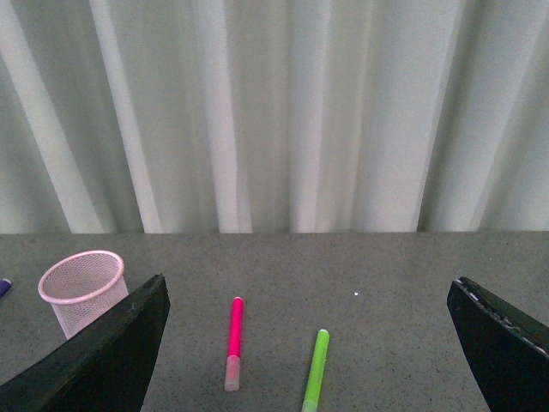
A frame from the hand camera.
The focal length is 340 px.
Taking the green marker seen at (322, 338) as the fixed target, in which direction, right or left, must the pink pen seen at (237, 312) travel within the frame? Right
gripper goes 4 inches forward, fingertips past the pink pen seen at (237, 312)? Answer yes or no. No
